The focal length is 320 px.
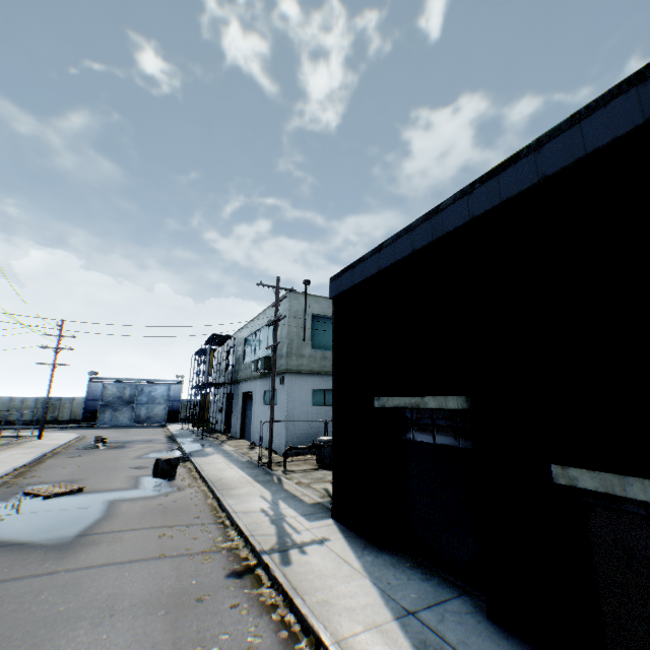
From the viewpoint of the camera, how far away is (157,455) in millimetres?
20359

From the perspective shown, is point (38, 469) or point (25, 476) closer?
point (25, 476)

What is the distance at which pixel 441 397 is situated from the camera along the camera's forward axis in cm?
614

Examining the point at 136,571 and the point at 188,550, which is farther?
the point at 188,550

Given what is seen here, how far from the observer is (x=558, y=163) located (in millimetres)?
3426

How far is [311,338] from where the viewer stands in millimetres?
20938

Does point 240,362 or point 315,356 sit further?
point 240,362

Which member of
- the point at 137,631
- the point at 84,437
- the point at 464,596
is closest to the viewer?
the point at 137,631

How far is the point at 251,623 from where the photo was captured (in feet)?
16.6

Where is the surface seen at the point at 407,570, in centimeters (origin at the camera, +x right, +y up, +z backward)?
(160, -476, -630)

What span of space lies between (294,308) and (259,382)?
729 centimetres

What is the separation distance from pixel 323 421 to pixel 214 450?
8.31 metres

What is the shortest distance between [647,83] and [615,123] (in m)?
0.32

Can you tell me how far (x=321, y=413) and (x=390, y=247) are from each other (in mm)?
15957

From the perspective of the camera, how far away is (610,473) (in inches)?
150

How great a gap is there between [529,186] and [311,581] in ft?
23.2

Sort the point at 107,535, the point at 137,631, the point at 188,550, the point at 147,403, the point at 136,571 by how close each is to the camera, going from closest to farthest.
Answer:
the point at 137,631, the point at 136,571, the point at 188,550, the point at 107,535, the point at 147,403

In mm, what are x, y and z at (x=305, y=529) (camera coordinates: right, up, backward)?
(-503, -5195, -8250)

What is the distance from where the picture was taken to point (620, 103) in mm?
2998

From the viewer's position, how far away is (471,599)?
5375mm

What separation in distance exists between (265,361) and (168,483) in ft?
30.2

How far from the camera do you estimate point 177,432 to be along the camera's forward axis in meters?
33.5

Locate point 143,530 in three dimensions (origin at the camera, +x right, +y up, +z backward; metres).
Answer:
(-4.80, -5.44, -8.60)
